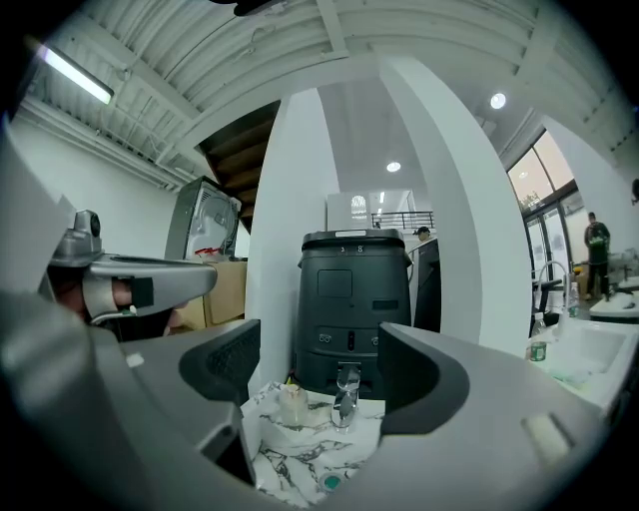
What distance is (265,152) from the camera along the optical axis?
61.51 inches

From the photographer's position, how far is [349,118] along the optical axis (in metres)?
3.157

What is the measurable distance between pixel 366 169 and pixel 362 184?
0.635 metres

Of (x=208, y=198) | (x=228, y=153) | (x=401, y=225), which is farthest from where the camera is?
(x=401, y=225)

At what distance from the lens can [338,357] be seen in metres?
0.597

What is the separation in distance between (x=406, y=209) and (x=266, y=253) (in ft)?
17.224

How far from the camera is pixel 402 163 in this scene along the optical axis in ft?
13.525

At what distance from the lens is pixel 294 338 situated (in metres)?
0.973

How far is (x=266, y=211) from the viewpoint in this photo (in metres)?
0.758

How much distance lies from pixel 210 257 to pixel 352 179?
525.0 cm

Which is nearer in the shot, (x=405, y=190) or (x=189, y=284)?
(x=189, y=284)

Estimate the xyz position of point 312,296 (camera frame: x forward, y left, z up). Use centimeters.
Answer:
(69.1, 3.2, -21.0)

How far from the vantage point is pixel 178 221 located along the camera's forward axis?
115.0 cm

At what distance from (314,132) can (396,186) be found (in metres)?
4.628

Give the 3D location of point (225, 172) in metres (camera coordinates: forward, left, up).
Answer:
(1.836, 1.341, 1.142)

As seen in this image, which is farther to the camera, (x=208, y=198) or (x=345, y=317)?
(x=208, y=198)

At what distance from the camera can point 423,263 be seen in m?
0.827
